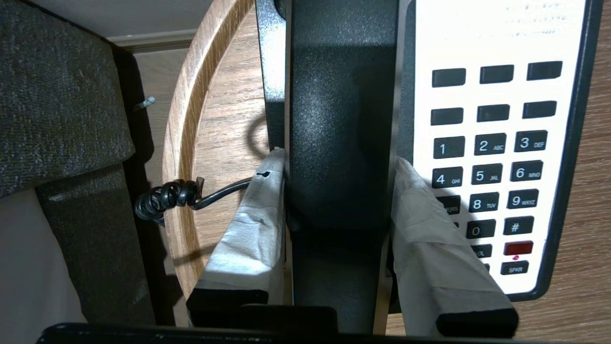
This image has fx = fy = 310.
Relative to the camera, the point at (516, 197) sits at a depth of 15.3 centimeters.
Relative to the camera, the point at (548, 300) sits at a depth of 21.1 centimeters.
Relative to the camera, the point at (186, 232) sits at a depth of 19.3 centimeters.
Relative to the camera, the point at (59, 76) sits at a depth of 47.2 centimeters.
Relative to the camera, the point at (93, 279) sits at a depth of 53.4 centimeters.
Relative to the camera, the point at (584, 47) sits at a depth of 13.4 centimeters.
